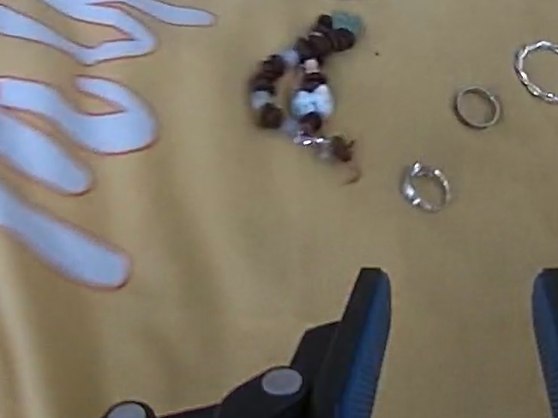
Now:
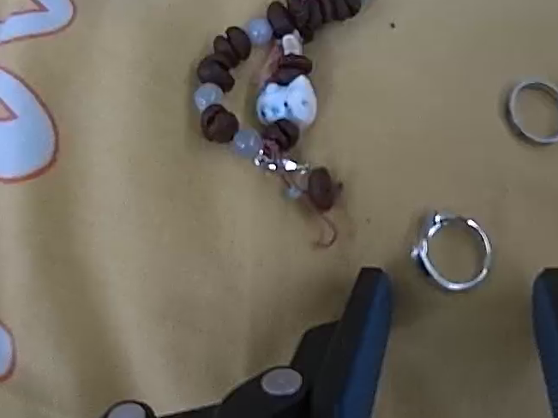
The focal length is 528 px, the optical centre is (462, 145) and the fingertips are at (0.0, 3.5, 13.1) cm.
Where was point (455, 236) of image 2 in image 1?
[427, 181]
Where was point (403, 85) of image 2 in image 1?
[386, 90]
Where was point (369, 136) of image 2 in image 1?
[367, 120]
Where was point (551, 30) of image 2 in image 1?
[484, 54]
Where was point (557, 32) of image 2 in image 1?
[489, 55]
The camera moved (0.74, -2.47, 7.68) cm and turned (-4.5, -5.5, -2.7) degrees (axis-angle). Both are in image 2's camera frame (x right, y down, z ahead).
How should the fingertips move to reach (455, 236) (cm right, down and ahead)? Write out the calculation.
In image 1: (427, 181)
Lens distortion: small
Corrected for the turn = (427, 181) rotated by (4.5, 5.5, 2.7) degrees = (477, 139)
Parallax in y = 139 - 236 = -97 px
Pixels from centre = 139 - 145 = -6 px
Depth = (focal length * move down - pixels from centre * move ahead) / parallax = (528 * (-2.47) - (-6) * 7.68) / (-97) = (-1304.16 - (-46.08)) / (-97) = -1258.08 / (-97) = 13.0 cm
Right of the camera = (x - centre x) * depth / focal length = (455 - 462) * 13.0 / 528 = -0.2 cm
Down from the camera = (y - centre y) * depth / focal length = (236 - 145) * 13.0 / 528 = 2.2 cm
From the fingertips = (right, down, depth) - fingertips = (-0.2, 2.2, 13.0) - (0.0, 3.5, 13.1) = (-0.2, -1.3, -0.1) cm
Between the fingers? maybe
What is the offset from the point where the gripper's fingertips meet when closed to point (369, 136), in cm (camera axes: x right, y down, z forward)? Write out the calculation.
In image 1: (367, 120)
Lens distortion: small
Corrected for the turn = (367, 120) rotated by (4.5, 5.5, 2.7) degrees = (420, 76)
Parallax in y = 76 - 136 = -60 px
Pixels from centre = 76 - 145 = -69 px
Depth = (focal length * move down - pixels from centre * move ahead) / parallax = (528 * (-2.47) - (-69) * 7.68) / (-60) = (-1304.16 - (-529.92)) / (-60) = -774.24 / (-60) = 12.9 cm
Right of the camera = (x - centre x) * depth / focal length = (369 - 462) * 12.9 / 528 = -2.3 cm
Down from the camera = (y - centre y) * depth / focal length = (136 - 145) * 12.9 / 528 = -0.2 cm
From the fingertips = (right, down, depth) - fingertips = (-2.3, -0.2, 12.9) - (0.0, 3.5, 13.1) = (-2.3, -3.7, -0.2) cm
Between the fingers? no
